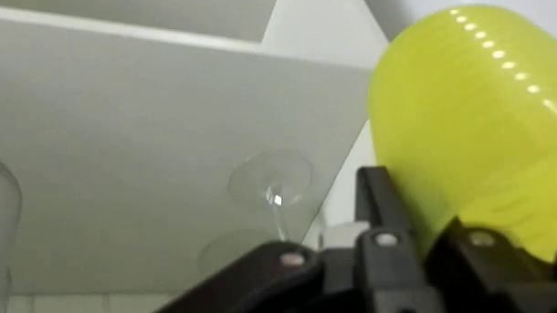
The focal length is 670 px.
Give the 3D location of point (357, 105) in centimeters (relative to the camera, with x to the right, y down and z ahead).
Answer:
(6.3, -4.1, 53.5)

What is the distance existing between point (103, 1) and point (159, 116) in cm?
26.1

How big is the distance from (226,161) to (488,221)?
402mm

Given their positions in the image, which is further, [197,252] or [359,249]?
[197,252]

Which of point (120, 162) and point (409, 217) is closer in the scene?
point (409, 217)

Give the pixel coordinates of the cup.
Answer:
(535,126)

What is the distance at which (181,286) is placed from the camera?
2.128 ft

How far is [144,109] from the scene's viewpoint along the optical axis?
48.5 centimetres

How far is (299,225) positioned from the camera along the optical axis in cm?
62.4

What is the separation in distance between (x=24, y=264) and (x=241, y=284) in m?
0.508

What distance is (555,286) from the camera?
0.106 m

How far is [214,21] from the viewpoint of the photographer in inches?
29.25

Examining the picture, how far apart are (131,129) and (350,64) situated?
17.1cm

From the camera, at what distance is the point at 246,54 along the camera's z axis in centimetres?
47.3

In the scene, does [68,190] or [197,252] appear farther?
[197,252]

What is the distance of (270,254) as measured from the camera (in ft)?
0.396

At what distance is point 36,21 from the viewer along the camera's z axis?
0.419 m

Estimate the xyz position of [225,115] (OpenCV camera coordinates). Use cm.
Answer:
(-4.0, -3.1, 50.8)
